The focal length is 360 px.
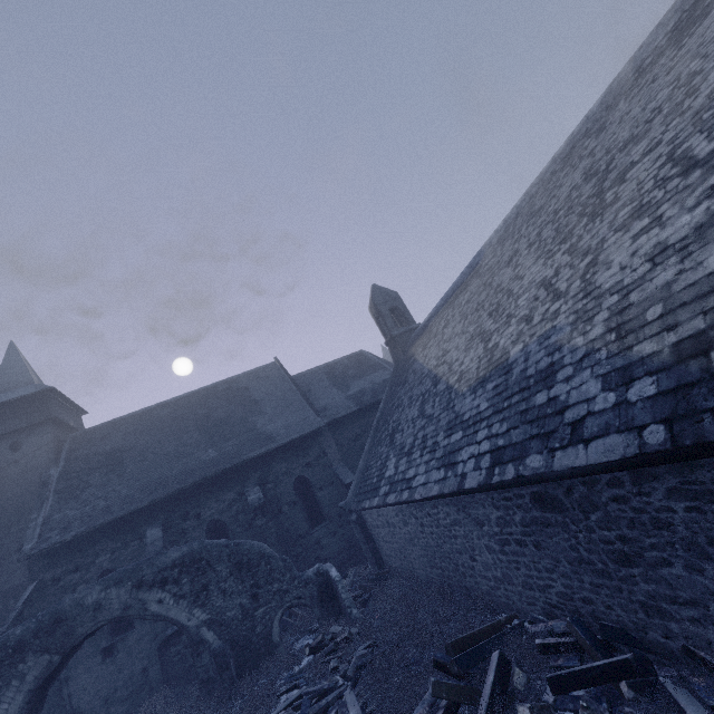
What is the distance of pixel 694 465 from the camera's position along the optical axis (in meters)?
3.54

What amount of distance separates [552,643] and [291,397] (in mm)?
17505

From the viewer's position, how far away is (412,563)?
1191 centimetres

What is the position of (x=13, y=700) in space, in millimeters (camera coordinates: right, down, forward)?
(-9662, 9662, 10055)

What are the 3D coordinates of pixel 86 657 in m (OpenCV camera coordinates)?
(-10.33, 11.48, 13.63)

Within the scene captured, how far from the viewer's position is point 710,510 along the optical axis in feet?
11.6

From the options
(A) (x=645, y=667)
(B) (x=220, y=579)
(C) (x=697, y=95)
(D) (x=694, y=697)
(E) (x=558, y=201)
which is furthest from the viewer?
(B) (x=220, y=579)

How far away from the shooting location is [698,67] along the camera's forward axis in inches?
224

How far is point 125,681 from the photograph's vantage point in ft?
44.6

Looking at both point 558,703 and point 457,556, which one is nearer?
point 558,703

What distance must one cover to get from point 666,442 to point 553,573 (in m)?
3.60

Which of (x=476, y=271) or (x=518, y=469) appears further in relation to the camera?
(x=476, y=271)

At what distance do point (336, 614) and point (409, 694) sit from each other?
6.50m

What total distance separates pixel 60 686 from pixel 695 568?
65.0 ft

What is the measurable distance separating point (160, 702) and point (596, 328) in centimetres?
1789

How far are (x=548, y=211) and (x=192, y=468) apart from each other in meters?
17.9

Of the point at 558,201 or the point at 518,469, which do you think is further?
the point at 558,201

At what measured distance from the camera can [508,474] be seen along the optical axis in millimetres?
5840

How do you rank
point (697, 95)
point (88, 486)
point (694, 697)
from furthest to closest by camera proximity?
point (88, 486), point (697, 95), point (694, 697)

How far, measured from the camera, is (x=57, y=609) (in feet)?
35.9

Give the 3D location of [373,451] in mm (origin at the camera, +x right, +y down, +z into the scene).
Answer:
(761, 4435, 16797)

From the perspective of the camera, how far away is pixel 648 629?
4.62m

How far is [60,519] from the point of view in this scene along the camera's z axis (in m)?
15.6
